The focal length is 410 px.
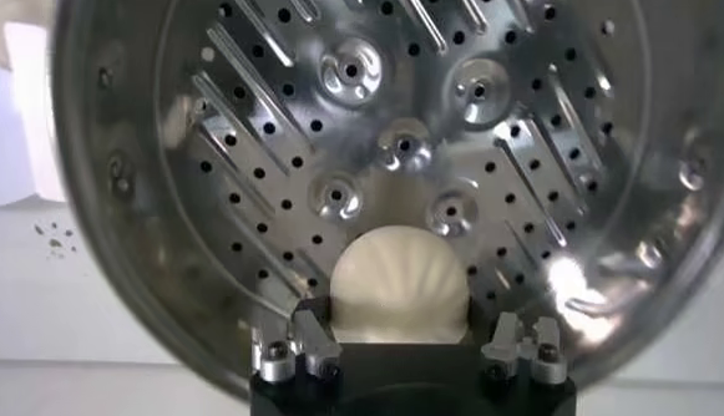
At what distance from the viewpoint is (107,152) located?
187 millimetres

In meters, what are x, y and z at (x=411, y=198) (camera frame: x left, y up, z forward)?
(-0.030, 0.006, 0.243)

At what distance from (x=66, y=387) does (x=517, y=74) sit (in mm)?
534

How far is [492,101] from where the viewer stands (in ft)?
0.726

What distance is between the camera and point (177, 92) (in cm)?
21.5

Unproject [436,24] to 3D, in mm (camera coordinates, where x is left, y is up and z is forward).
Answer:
(-38, 94, 207)

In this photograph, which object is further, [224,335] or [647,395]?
[647,395]

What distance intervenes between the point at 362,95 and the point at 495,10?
0.080 meters

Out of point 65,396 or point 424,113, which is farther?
point 65,396

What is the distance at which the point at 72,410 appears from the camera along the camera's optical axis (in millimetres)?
425

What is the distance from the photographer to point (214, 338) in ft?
0.787

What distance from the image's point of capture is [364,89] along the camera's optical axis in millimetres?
219

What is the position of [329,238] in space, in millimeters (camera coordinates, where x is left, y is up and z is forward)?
(19, -19, 250)

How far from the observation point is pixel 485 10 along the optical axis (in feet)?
0.671

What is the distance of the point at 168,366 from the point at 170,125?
37.1cm

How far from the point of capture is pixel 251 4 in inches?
8.06

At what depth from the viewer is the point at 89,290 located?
441 millimetres

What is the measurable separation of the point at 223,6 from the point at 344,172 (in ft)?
0.342

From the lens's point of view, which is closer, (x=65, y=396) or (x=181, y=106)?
(x=181, y=106)

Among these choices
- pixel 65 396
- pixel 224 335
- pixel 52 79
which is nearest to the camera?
pixel 52 79

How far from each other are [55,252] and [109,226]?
0.311 metres

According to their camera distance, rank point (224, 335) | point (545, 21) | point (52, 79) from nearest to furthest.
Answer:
point (52, 79) < point (545, 21) < point (224, 335)

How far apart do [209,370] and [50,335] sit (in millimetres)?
351
